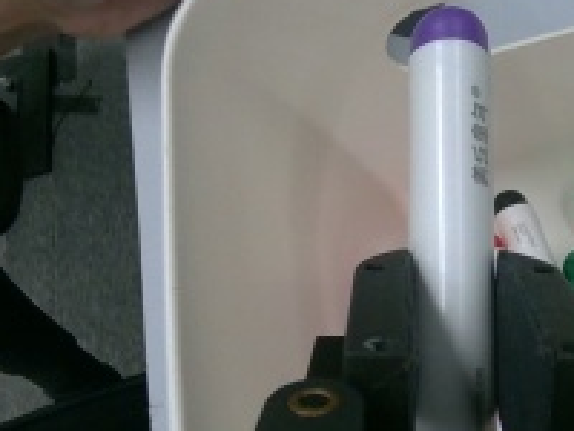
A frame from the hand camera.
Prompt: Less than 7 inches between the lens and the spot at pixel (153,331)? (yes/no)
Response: No.

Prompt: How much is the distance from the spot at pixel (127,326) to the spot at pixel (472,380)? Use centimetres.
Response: Roughly 105.9 centimetres in a straight line.

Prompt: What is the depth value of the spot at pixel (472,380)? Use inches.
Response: 3.4 inches, roughly.

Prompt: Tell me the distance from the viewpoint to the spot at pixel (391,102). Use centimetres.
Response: The depth is 20.4 centimetres.

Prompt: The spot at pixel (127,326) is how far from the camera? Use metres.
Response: It's 1.093 metres away.

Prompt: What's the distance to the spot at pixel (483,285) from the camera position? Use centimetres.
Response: Roughly 9.1 centimetres from the viewpoint.

